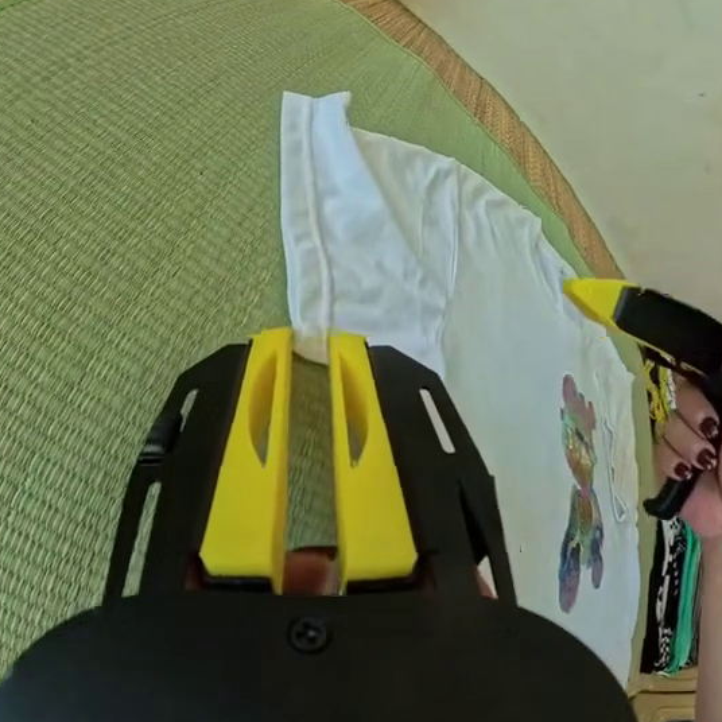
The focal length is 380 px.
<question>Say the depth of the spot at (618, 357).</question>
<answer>Approximately 74.9 centimeters.</answer>
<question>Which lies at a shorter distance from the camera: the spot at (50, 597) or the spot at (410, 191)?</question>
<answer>Pretty sure it's the spot at (50, 597).</answer>
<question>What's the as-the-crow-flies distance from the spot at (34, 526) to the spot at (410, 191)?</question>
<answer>Around 40.3 centimeters.</answer>
